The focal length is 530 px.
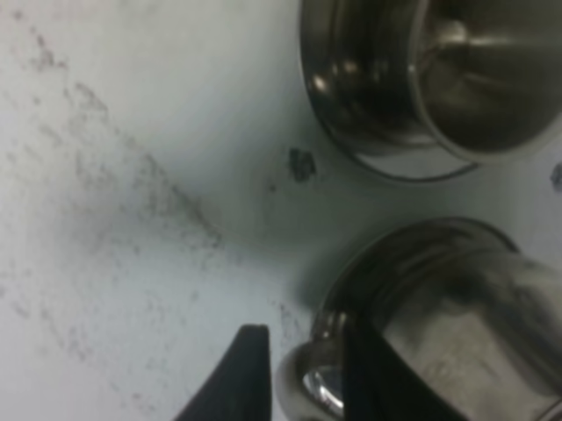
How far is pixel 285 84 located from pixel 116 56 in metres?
0.049

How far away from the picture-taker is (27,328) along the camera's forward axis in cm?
15.9

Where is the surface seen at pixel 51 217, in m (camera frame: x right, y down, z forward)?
(-0.065, 0.001, 0.152)

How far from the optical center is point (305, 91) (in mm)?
165

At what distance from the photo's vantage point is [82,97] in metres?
0.146

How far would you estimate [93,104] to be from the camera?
14.7 cm

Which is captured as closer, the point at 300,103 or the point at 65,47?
the point at 65,47

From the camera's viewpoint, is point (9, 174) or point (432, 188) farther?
point (432, 188)

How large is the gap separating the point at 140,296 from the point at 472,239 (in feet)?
0.387

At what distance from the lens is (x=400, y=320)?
6.47 inches

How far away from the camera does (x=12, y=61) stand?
0.453 ft

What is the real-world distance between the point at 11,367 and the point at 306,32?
0.437ft

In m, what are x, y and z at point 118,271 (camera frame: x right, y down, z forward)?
(-0.050, 0.018, 0.163)

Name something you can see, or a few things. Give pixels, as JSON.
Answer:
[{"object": "shiny loop handle", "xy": [309, 386]}]

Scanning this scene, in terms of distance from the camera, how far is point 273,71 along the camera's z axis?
0.160m

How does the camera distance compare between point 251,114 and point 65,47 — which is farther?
point 251,114

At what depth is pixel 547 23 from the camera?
151mm

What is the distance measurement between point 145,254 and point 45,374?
4.8 cm
